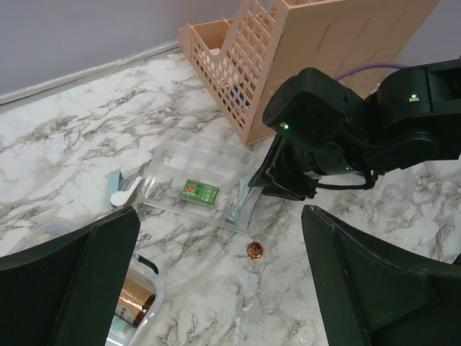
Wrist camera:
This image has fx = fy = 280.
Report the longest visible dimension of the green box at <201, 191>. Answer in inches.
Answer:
2
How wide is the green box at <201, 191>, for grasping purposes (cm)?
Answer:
4
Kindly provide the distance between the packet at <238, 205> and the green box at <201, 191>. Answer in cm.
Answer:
7
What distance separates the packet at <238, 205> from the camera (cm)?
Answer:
49
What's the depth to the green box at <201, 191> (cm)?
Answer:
47
